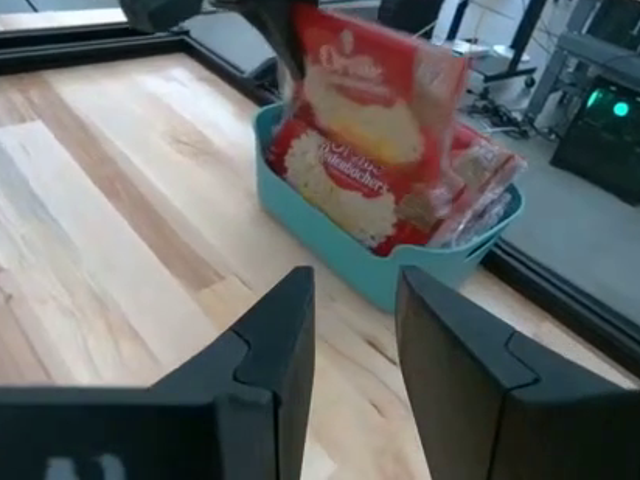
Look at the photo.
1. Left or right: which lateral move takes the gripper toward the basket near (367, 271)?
right
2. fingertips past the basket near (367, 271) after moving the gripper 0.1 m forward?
No.
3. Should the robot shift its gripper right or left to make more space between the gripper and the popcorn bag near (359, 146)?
left
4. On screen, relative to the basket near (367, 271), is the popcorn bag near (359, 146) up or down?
up
